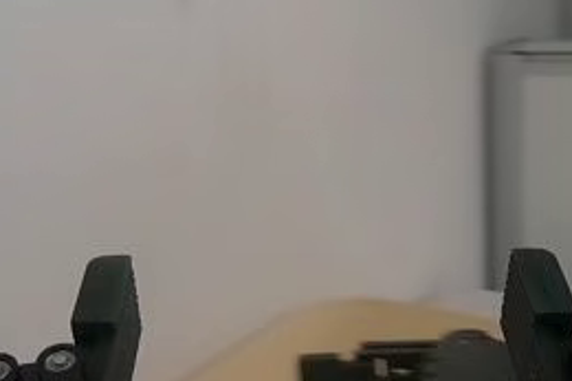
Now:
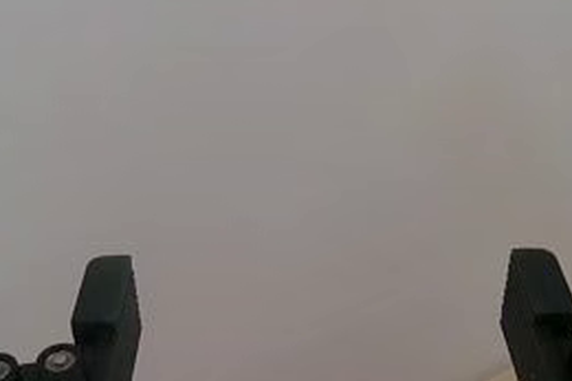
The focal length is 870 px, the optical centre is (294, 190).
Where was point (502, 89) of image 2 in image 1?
[7, 153]
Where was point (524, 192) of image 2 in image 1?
[51, 271]
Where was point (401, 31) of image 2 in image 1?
out of view
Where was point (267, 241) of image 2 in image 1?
out of view
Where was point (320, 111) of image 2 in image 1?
out of view
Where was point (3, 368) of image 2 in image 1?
on the gripper
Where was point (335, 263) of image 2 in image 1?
out of view
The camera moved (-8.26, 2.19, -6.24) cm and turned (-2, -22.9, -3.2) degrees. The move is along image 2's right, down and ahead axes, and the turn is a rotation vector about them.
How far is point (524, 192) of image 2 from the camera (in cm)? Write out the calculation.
Match in image 1: (51, 271)
Lens distortion: small
Without the rotation = (51, 271) rotated by (2, 22.9, 3.2) degrees = (402, 235)
Shift in x = 402 - 524 = -122 px
Pixels from centre = 402 - 294 = 108 px
Depth = (focal length × move right - pixels from centre × move ahead) / shift = (870 × (-8.26) - 108 × (-6.24)) / (-122) = (-7186.2 - (-673.92)) / (-122) = -6512.28 / (-122) = 53.4 cm
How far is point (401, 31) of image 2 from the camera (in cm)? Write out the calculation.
Match in image 1: out of view, so can't triangulate
Depth by eye ≈ 44.1 cm
